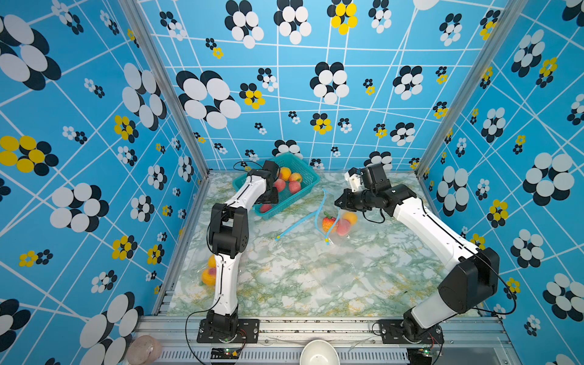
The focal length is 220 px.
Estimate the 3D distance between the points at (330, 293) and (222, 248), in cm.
45.3
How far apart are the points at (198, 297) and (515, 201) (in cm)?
112.9
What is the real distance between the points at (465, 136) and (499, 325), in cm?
71.0
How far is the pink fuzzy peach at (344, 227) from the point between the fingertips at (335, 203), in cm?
12.2
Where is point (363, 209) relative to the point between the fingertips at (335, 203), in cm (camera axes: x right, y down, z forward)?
7.3, 1.3, -11.2
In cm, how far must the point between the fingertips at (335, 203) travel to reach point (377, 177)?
22.5
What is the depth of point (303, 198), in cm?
110.3
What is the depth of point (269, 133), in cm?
109.6
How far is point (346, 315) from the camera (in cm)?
78.6
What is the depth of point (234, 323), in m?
0.67
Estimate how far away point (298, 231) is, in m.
1.00
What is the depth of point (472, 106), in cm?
89.6
